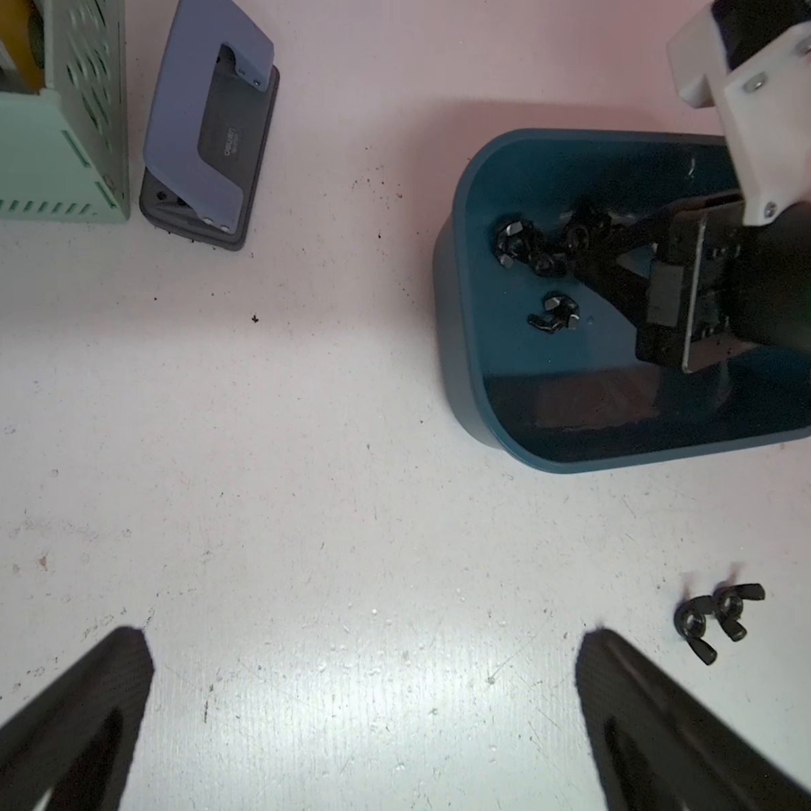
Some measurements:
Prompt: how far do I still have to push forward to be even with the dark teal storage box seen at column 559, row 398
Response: 202 millimeters

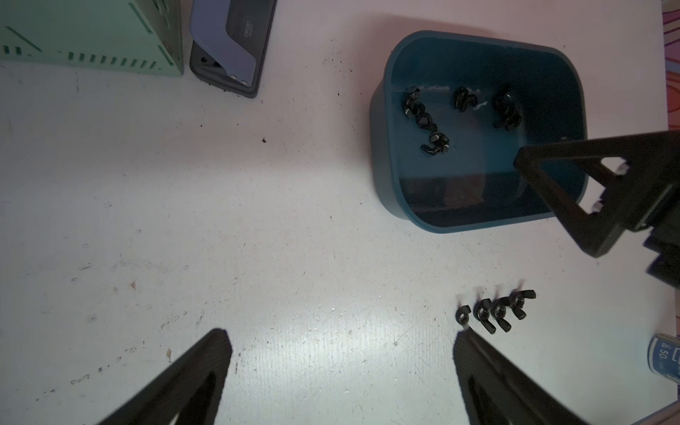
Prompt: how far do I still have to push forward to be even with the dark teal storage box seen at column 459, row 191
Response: 206 millimeters

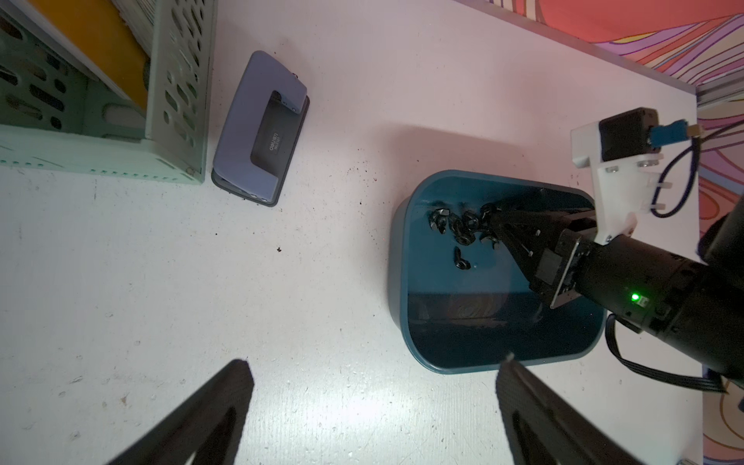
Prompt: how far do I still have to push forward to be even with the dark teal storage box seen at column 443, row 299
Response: 166 millimeters

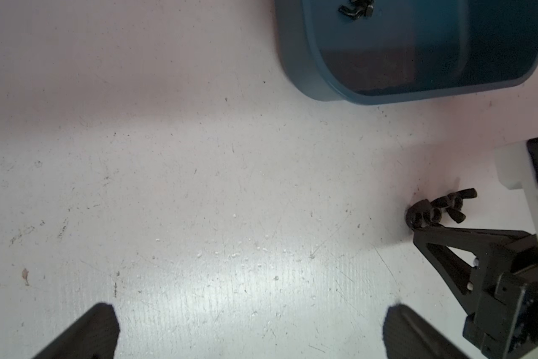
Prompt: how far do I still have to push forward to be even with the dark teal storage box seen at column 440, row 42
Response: 255 millimeters

